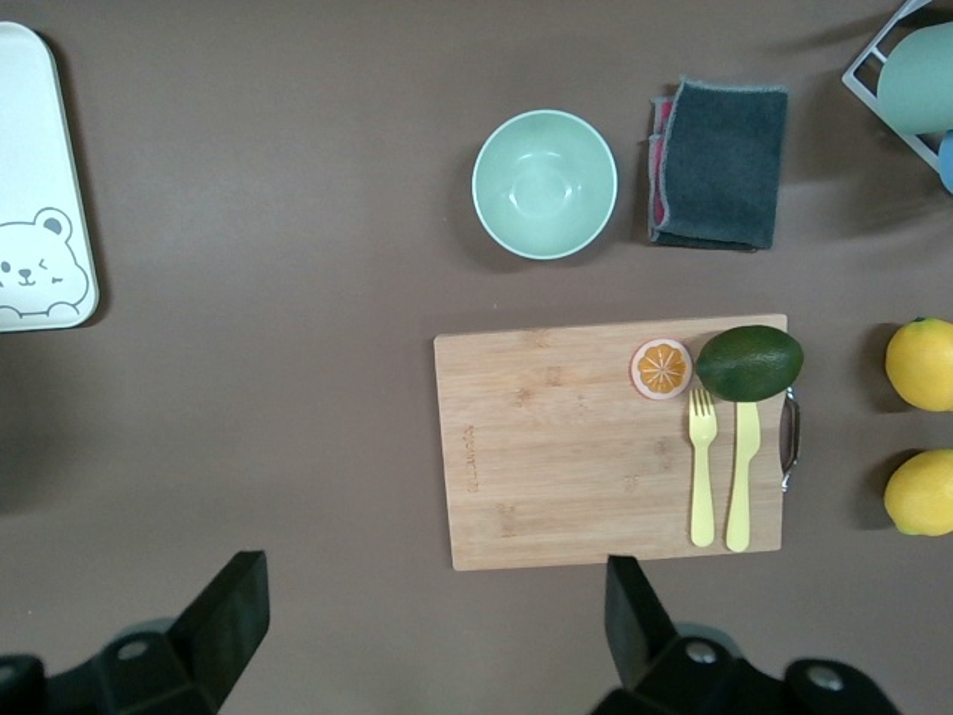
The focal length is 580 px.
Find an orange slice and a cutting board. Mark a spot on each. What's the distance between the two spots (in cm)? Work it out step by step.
Orange slice: at (660, 368), depth ≈ 53.4 cm
Cutting board: at (568, 468), depth ≈ 55.6 cm
Offset in the image plane ≈ 12.7 cm
Depth offset = 55.6 − 53.4 = 2.2 cm
Distance = √(offset in the image plane² + depth offset²) = √(12.7² + 2.2²) = 12.9 cm
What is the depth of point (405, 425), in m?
0.566
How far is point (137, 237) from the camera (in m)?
0.539
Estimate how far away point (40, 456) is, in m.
0.577
